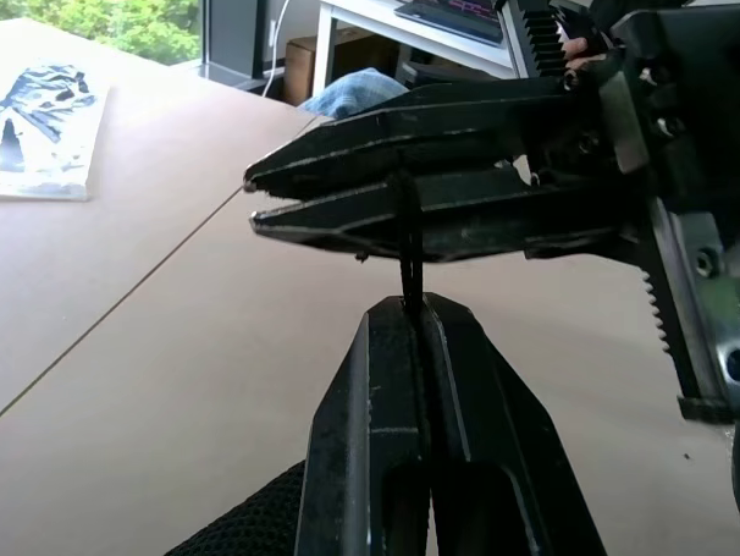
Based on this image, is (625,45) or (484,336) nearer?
(484,336)

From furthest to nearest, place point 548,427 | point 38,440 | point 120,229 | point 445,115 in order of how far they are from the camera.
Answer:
point 120,229
point 38,440
point 445,115
point 548,427

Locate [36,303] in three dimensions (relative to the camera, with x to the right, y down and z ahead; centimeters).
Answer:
(-18.9, 1.5, 26.8)

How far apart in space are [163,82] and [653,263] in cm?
55.3

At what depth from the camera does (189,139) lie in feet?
1.451

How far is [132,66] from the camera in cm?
53.8

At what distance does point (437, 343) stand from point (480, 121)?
50 mm

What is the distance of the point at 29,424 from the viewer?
0.710ft

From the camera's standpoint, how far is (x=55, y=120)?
408 millimetres

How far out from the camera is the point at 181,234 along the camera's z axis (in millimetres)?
340

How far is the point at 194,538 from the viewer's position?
0.070 m

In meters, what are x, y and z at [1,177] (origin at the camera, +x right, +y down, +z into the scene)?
(-0.265, -0.072, 0.339)

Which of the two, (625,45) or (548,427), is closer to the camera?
(548,427)

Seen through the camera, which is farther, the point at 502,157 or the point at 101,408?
the point at 101,408

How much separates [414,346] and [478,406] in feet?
0.046

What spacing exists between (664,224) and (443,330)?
0.056 meters

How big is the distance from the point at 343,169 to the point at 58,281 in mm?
264

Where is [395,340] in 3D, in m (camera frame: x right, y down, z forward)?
(0.004, 0.009, 0.073)

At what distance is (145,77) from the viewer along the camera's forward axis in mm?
524

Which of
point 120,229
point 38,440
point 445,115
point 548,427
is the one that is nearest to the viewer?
point 548,427

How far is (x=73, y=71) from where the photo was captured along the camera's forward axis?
1.598 feet

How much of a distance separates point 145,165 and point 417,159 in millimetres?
365

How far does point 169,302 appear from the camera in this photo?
290 millimetres
